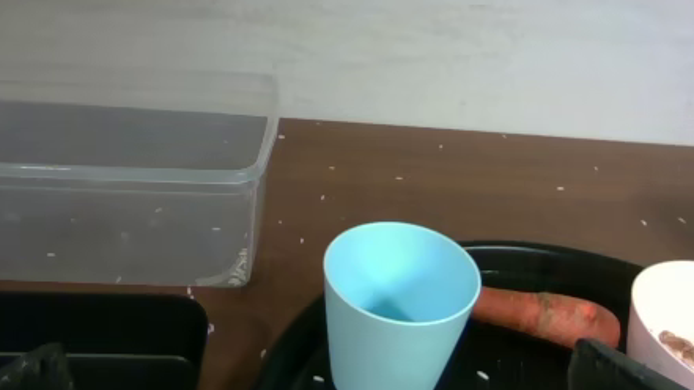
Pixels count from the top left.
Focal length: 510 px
### Tell me the distance from the viewpoint to point (387, 13). Spell it out.
fifty-six centimetres

### Say the depth of point (109, 227). Spell it out.
thirty-two centimetres

### Is point (468, 230) less than 65 centimetres from the camera? True or false?
true

### how far between point (258, 353) and point (76, 173)
Spell it out.
fifteen centimetres

### How far is point (680, 58) from where the picture was taken? Spell it out.
fifty-nine centimetres

### what depth is point (76, 173) at
Spell it out.
twenty-nine centimetres

### distance from point (109, 227) to point (680, 58)? Spell it out.
sixty-two centimetres

### what depth is point (161, 225) at
Spell it out.
thirty-two centimetres

